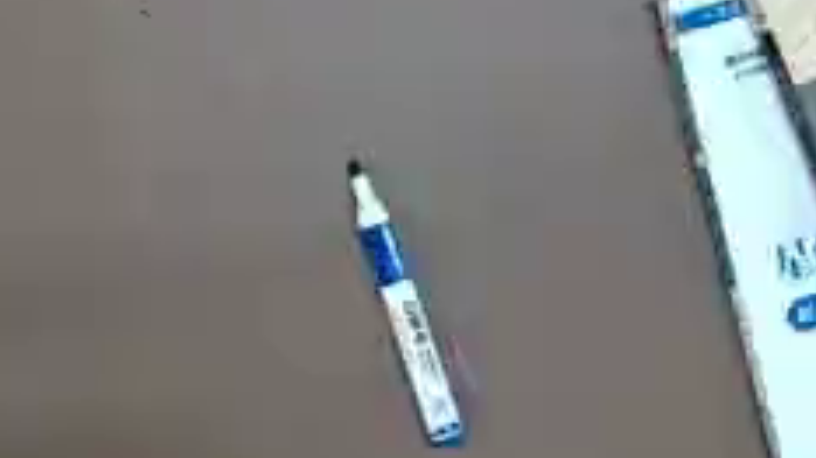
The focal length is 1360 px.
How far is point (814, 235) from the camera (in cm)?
61.5
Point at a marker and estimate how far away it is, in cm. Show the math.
Position in the image: (408, 312)
Endpoints: (354, 161), (451, 446)
Size in pixels = √((451 - 354)² + (446 - 161)²) = 301 px
True size ≈ 13.8 cm
Depth = focal length · true size / size in pixels = 1360 · 13.8 / 301 = 62.4 cm
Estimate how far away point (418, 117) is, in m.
0.62
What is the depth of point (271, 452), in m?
0.63
